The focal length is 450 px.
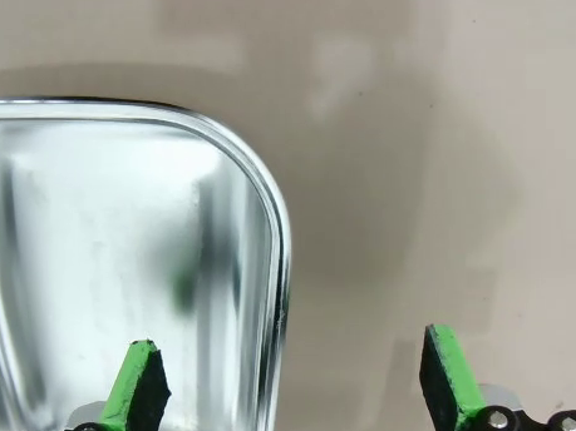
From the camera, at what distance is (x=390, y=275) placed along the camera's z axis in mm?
156

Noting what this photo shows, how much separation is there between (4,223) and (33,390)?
80 millimetres

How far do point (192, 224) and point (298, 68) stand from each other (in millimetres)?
61

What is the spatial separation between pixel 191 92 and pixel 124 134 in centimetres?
2.6

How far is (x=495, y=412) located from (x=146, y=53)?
0.453 feet

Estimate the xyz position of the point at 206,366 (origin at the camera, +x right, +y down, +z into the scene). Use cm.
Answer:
(-3.1, 5.8, 16.7)

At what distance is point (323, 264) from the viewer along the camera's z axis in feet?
0.507

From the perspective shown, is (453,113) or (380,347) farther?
(380,347)

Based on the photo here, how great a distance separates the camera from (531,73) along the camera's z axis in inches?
5.26

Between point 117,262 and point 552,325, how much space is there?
17.4 centimetres

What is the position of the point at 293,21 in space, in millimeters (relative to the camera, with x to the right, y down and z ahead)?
(2, -58, 129)

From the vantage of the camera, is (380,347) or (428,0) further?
(380,347)

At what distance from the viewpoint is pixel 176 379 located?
16.9cm

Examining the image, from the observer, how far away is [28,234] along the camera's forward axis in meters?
0.149

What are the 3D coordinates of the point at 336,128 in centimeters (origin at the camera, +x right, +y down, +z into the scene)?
(1.5, -2.7, 14.0)

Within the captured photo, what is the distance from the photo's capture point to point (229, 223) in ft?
0.489

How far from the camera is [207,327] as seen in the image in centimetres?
16.1

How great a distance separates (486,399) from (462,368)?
1.2cm

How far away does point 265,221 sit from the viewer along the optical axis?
144mm

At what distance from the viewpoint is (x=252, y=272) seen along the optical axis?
154mm
